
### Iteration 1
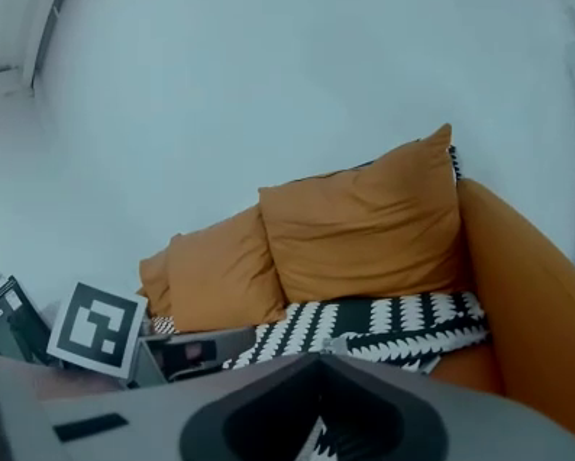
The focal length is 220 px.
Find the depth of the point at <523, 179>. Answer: About 39.5 cm.
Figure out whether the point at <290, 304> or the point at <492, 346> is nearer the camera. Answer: The point at <492, 346>.
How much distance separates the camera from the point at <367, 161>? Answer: About 59.0 cm.

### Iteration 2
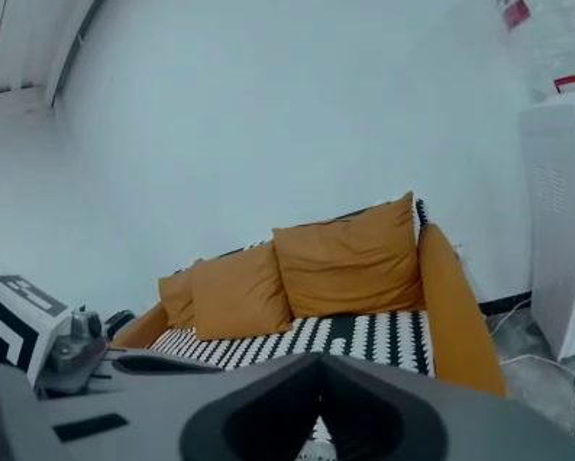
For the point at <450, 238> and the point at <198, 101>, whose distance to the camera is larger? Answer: The point at <198, 101>.
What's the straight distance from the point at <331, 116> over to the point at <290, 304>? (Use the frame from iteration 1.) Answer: About 55.4 cm.
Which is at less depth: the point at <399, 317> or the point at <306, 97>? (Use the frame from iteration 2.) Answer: The point at <399, 317>.
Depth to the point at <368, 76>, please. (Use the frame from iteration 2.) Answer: About 61.9 cm.
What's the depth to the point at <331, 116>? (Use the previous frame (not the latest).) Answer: About 58.5 cm.
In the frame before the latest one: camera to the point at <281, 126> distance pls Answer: About 65.5 cm.
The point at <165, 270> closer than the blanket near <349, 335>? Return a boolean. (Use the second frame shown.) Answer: False
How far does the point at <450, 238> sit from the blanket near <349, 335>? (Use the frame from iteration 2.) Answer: About 50.6 cm.
